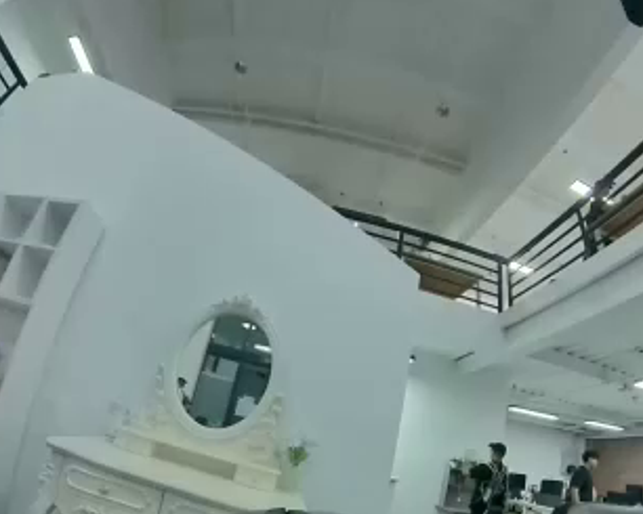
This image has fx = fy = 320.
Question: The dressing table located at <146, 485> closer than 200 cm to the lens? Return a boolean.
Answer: True

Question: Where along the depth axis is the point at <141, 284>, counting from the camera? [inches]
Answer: 63.1

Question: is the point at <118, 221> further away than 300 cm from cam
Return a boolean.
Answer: False

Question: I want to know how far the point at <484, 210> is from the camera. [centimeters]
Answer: 556.6

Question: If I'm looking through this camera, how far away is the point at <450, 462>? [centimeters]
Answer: 374.6

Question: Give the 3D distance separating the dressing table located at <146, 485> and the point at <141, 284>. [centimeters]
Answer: 111.9

